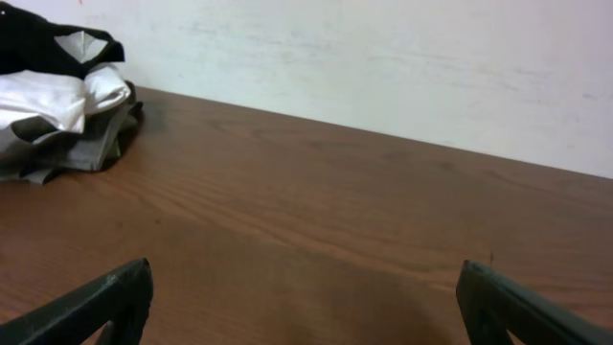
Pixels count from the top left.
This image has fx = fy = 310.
[request] How far in front of the tool tip does the white garment at (56, 97) sit along the gripper's axis, ignoring sideways offset?
[reply] about 30.9 cm
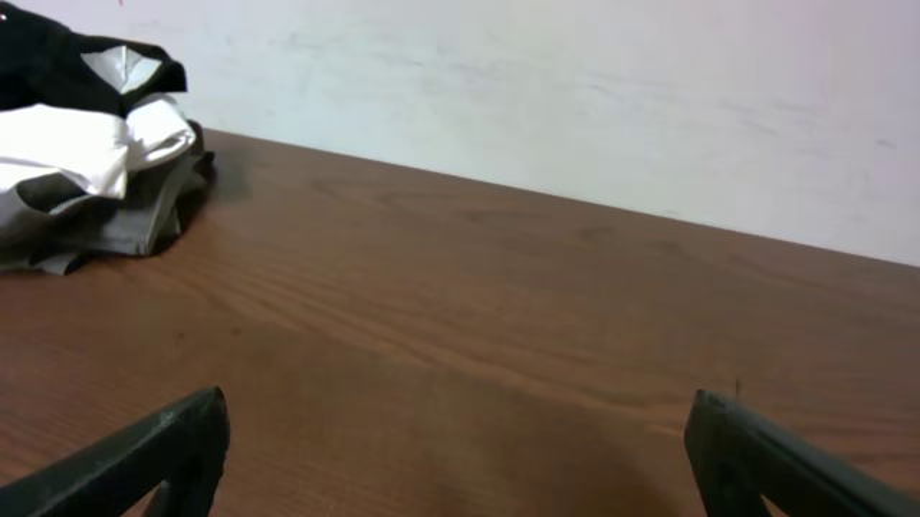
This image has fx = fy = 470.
[request] How far in front of the tool tip does the white garment at (91, 145) sit along the gripper's axis, ignoring sideways offset?
[reply] about 30.9 cm
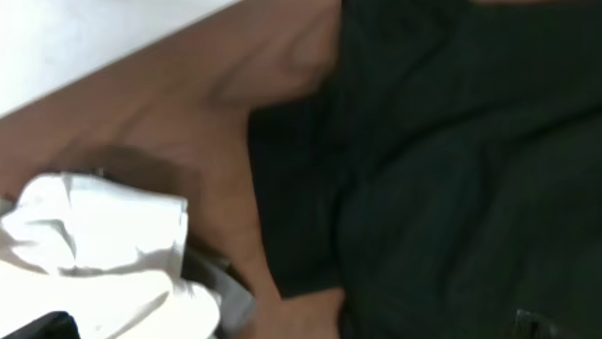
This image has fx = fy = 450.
[request] How far in front of the tool tip does the white garment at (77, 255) sit along the gripper's axis, ignoring sideways offset?
[reply] about 20.0 cm
